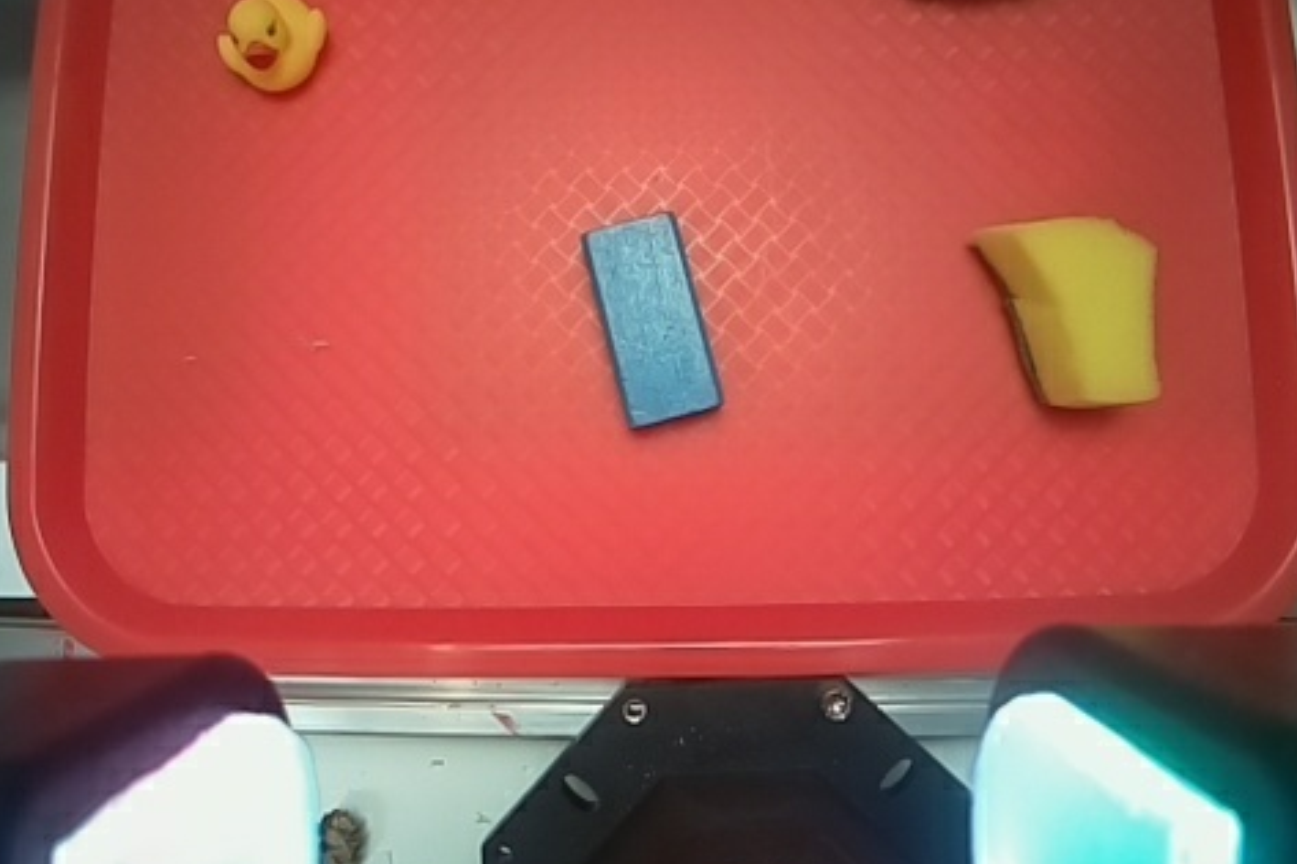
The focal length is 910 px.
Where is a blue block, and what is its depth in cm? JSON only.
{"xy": [651, 322], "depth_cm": 28.2}
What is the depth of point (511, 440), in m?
0.291
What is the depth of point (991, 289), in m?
0.289
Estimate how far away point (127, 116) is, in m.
0.307
